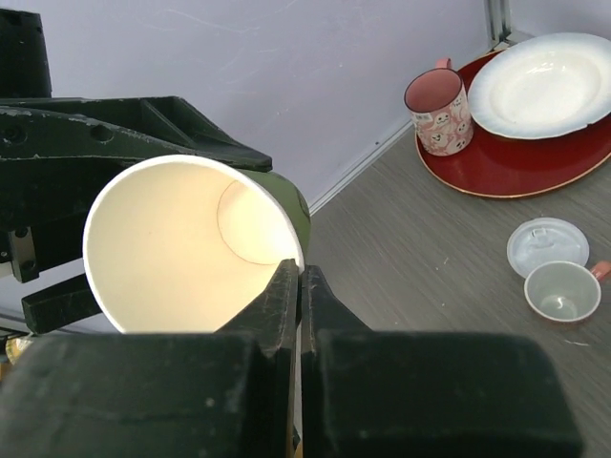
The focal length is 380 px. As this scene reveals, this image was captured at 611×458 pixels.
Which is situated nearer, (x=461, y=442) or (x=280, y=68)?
(x=461, y=442)

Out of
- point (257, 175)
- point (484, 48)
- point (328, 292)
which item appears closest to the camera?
point (328, 292)

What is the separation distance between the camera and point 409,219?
2.038 ft

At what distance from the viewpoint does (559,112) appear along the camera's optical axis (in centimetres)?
54.7

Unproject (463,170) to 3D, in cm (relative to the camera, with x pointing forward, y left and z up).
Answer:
(60.9, -25.6, 9.5)

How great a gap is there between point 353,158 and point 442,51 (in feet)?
0.859

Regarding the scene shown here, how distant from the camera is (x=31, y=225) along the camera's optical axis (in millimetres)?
184

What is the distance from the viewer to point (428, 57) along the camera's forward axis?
0.700m

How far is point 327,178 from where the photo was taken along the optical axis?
78.8 cm

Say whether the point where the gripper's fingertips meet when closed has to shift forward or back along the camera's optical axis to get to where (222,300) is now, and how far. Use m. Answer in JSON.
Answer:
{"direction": "forward", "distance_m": 0.045}

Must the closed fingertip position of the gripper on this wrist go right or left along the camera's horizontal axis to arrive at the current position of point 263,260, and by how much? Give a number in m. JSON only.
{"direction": "left", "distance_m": 0.023}

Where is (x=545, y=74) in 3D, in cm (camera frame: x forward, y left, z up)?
(59.0, -38.1, 24.5)

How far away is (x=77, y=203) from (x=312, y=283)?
15.4cm

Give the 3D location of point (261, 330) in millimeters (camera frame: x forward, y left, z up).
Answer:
(80, 10, -22)

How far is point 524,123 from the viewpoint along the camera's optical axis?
0.555 meters

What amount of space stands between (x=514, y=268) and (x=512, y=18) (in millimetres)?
499

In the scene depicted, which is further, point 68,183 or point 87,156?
point 68,183

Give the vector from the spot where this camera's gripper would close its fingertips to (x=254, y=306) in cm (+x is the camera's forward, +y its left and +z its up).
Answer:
(-5.3, 1.1, -0.2)

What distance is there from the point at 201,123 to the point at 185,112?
0.014m

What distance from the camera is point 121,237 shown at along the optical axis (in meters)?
0.158

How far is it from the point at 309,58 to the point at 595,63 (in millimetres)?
423

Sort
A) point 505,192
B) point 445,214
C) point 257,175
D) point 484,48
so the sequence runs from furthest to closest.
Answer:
point 484,48, point 445,214, point 505,192, point 257,175

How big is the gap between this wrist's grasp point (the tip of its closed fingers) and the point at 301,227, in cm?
1.9

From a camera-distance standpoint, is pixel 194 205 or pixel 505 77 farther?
pixel 505 77

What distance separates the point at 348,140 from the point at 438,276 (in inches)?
13.00

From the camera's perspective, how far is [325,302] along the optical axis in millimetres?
99

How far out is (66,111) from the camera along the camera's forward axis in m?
0.176
